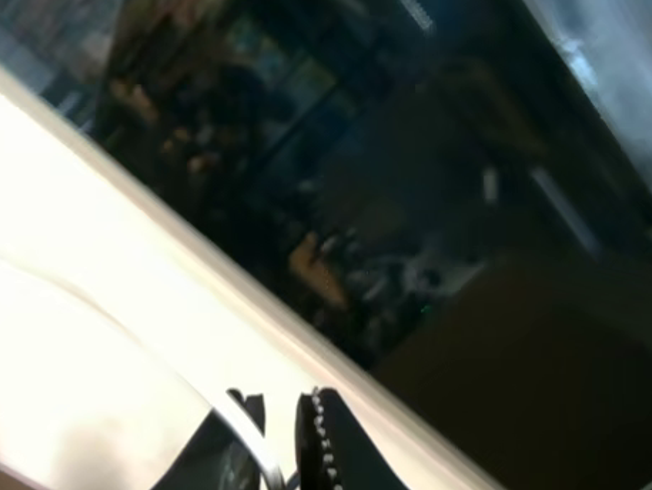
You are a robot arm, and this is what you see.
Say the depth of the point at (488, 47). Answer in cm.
57.1
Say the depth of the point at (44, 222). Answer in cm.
44.9
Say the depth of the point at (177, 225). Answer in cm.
50.4
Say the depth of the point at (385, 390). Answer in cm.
69.7
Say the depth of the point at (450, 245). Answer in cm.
64.9
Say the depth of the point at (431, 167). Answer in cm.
61.0
